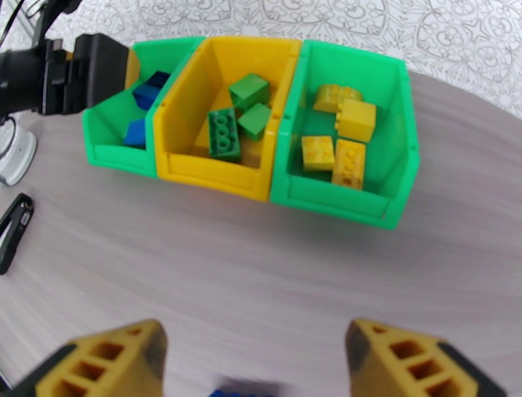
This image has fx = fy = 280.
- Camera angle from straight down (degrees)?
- 24 degrees
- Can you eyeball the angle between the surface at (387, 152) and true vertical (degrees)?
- 5 degrees
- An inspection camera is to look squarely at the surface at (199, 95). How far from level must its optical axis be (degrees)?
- 1 degree
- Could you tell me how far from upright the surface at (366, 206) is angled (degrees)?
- 47 degrees
